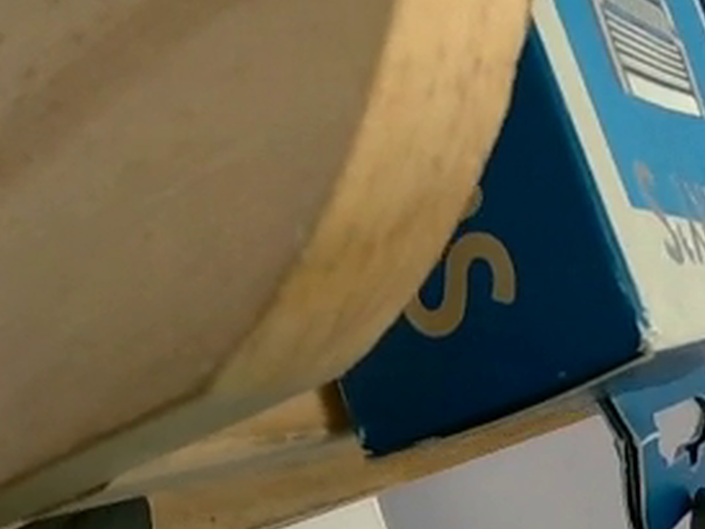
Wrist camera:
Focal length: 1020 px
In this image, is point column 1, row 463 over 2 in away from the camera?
Yep
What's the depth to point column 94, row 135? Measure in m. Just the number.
0.064
